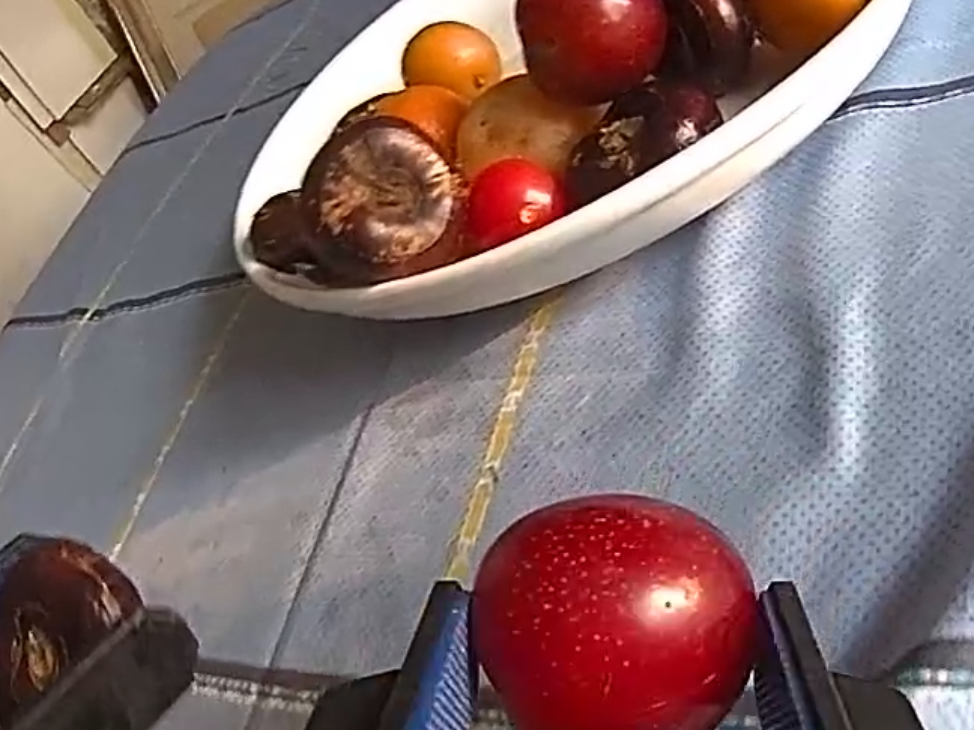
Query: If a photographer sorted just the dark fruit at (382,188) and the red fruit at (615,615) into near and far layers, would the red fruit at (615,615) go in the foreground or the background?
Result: the foreground
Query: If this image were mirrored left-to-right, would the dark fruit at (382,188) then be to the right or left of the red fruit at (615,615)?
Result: right
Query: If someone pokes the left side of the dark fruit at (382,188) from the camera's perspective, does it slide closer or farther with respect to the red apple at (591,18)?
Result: closer
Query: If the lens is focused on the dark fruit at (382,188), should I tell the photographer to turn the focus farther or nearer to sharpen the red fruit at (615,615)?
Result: nearer
